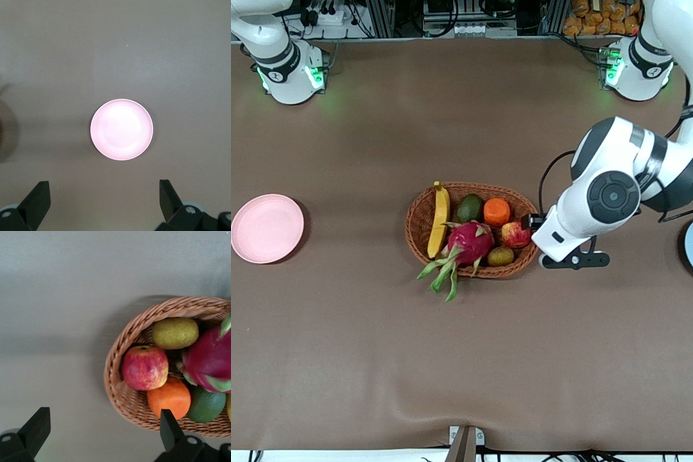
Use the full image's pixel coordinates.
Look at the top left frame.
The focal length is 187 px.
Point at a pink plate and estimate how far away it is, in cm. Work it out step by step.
Position in the image: (122, 129)
Edge pixels: (99, 107), (143, 151)
Apparent size = √((143 − 99)² + (151 − 107)²) = 62 px
Physical size ≈ 19.7 cm
Depth = focal length × physical size / apparent size = 187 × 19.7 / 62 = 59.4 cm
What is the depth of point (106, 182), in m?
0.63
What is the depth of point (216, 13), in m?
0.56
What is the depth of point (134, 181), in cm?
63.1
